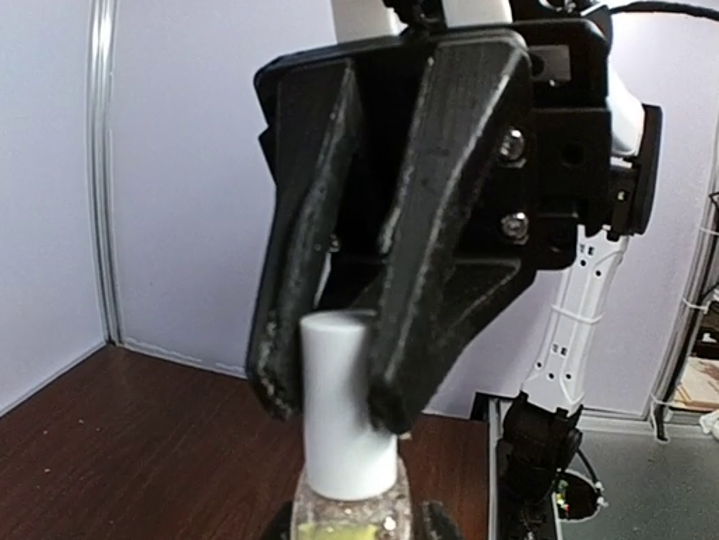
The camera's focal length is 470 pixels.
Q: Which is farther away in this picture, the spot at pixel [585, 473] or the spot at pixel [390, 98]?
A: spot at pixel [585, 473]
Q: Would you say the spot at pixel [94, 253] or the spot at pixel [395, 395] is farther from the camera?
A: spot at pixel [94, 253]
Q: The spot at pixel [655, 379] and the spot at pixel [390, 98]: distance? I need it in centimeters. Number only.
A: 75.5
Q: Would the spot at pixel [472, 105] be farther from the viewpoint than the spot at pixel [655, 379]? Write 1 for yes and 0 for no.
A: 0
Q: Report the depth value at the spot at pixel [560, 304]. I need it in centimeters. Number only.
A: 44.7
Q: What's the length of the vector from the spot at pixel [395, 395] to the spot at pixel [472, 105]? I need it in centimeters. Number only.
A: 5.5
